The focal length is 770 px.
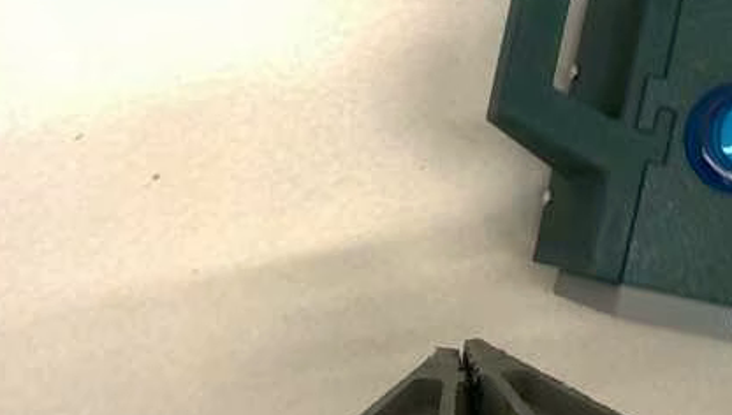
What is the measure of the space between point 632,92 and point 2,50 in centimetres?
23.6

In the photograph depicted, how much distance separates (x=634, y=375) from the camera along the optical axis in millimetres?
308

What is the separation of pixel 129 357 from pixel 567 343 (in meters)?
0.177

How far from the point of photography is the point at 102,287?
12.04 inches

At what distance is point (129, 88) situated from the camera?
307mm

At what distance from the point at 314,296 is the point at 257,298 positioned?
22 millimetres

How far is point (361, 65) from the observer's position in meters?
0.308

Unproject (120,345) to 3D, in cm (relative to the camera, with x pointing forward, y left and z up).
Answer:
(30.6, 9.7, -5.5)

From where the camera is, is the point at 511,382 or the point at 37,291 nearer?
the point at 511,382

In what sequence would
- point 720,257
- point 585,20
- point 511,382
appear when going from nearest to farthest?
point 511,382 < point 720,257 < point 585,20

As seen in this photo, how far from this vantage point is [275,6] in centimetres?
30.8

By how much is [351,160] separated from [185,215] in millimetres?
69

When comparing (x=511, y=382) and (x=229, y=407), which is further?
(x=229, y=407)

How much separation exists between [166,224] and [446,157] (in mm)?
114

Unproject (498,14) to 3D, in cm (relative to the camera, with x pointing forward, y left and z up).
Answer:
(30.9, -5.4, 7.7)

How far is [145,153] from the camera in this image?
30.7 cm

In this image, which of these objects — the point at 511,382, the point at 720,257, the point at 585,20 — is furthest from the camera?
the point at 585,20

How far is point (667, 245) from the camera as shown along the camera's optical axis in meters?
0.224

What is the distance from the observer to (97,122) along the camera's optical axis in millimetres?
306

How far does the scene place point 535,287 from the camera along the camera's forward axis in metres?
0.308

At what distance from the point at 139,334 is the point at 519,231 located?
0.158 m

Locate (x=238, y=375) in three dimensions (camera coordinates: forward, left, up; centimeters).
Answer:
(30.6, 5.1, -6.8)

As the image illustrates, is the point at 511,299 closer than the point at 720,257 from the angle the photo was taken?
No
